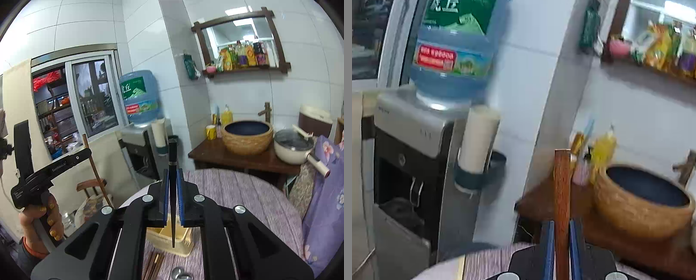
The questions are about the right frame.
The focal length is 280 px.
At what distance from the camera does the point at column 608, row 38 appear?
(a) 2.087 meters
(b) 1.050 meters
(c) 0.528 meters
b

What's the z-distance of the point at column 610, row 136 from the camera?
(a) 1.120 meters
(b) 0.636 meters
a

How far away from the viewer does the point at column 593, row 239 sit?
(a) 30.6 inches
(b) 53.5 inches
a

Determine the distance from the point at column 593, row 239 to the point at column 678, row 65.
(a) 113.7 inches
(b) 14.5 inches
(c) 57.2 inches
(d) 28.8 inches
d

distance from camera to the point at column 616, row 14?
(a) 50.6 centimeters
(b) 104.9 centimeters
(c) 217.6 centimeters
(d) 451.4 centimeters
b

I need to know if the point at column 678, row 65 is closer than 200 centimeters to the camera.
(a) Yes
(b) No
a

